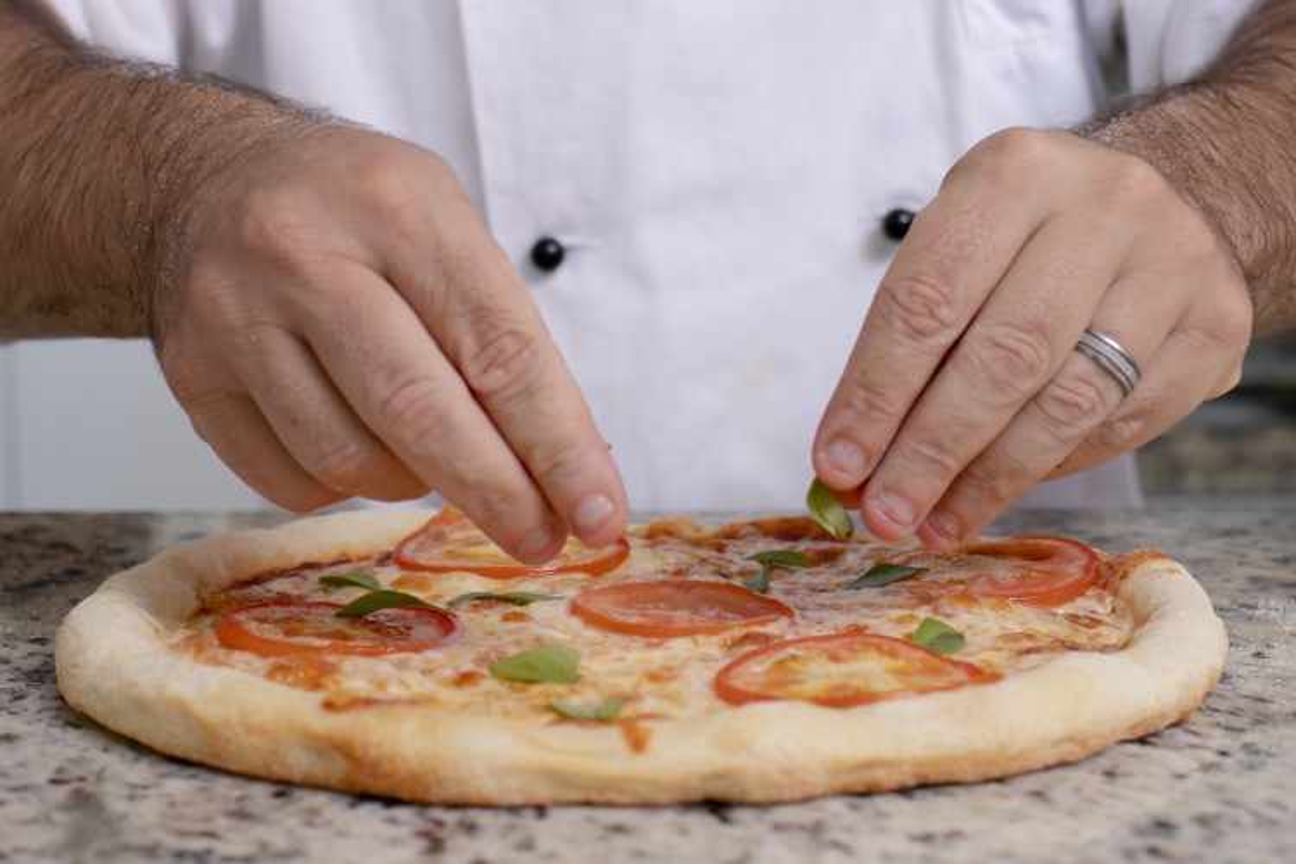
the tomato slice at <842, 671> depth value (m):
0.607
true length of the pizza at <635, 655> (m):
0.293
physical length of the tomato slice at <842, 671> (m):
0.069
